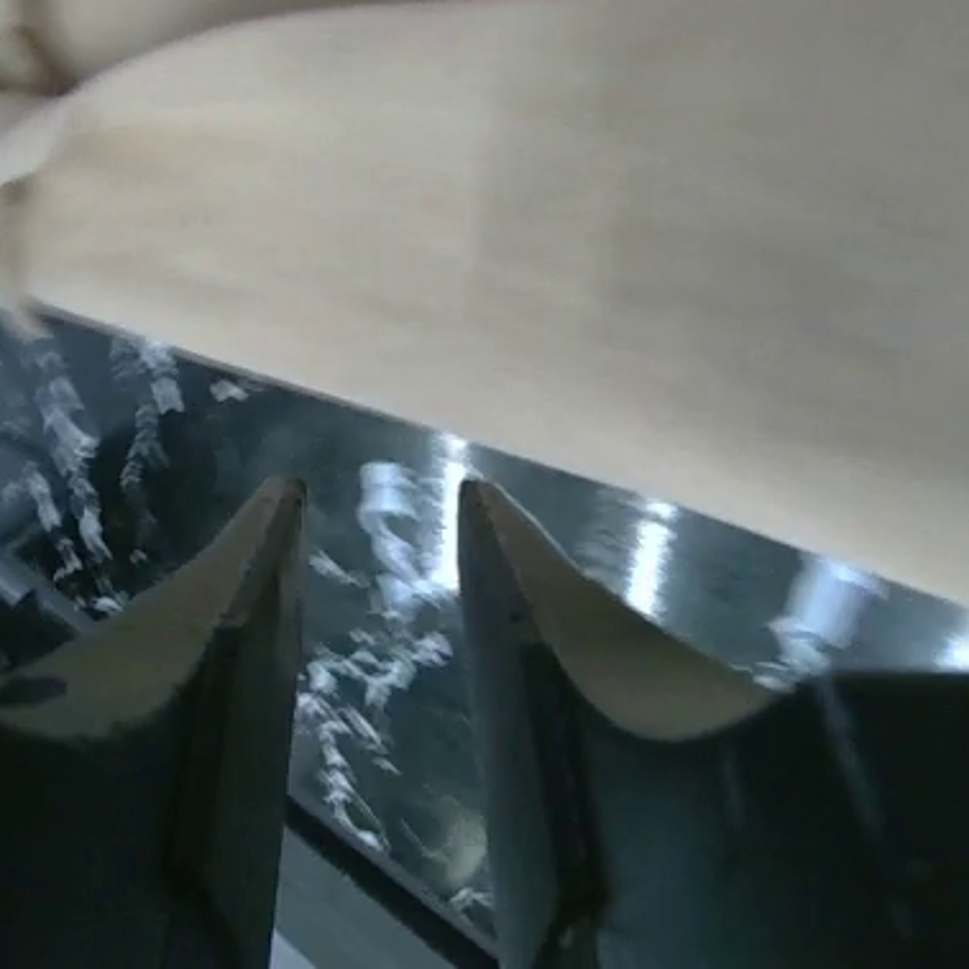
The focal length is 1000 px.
What about the tan cloth at column 809, row 251, within 1in of the jaw tips?
Answer: no
